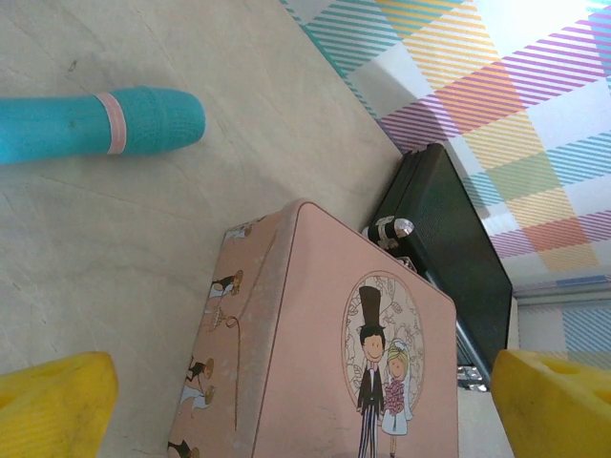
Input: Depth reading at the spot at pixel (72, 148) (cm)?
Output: 20.9 cm
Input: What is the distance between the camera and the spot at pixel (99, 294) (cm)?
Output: 23.0 cm
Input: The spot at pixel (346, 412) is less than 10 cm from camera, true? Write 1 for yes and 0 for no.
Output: 0
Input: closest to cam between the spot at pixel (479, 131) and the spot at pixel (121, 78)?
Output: the spot at pixel (121, 78)
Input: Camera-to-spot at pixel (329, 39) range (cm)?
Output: 48.4 cm
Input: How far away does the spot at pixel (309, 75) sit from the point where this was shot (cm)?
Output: 44.4 cm
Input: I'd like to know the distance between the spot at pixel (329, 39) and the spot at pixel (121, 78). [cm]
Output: 30.4 cm
